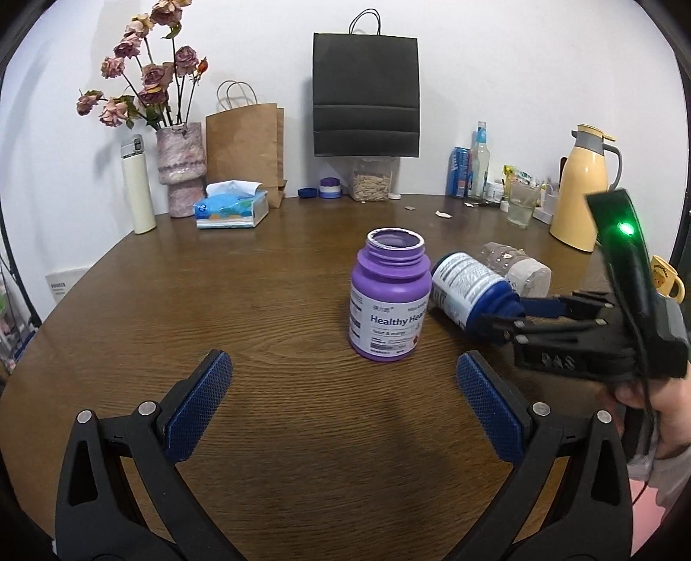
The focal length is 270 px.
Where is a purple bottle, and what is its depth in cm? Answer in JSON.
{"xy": [392, 279], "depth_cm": 18.2}
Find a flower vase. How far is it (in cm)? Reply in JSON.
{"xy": [181, 143], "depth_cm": 48.5}
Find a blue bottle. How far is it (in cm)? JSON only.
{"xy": [466, 289], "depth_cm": 22.9}
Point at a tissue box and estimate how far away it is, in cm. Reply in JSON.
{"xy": [219, 211], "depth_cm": 46.9}
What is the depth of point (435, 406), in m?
0.175
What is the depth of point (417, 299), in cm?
18.6
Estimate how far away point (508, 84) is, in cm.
61.2
